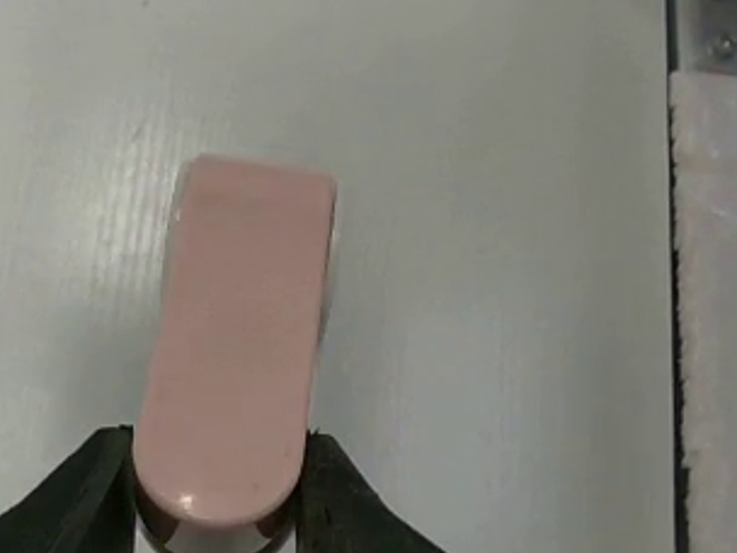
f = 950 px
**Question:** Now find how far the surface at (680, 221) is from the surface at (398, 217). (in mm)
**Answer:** 124 mm

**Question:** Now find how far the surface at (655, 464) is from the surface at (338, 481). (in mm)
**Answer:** 300 mm

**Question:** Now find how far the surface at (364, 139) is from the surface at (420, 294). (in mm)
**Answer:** 73 mm

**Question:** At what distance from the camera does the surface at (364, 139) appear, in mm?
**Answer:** 415 mm

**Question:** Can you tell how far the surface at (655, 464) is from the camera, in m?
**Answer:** 0.390 m

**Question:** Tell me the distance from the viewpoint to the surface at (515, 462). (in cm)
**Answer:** 37.8 cm

